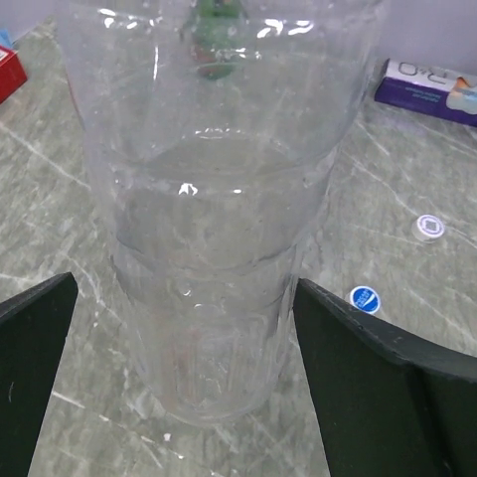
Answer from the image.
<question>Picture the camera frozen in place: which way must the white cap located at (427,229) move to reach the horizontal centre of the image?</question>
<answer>left</answer>
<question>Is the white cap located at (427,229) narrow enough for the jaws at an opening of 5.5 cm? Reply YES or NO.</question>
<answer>YES</answer>
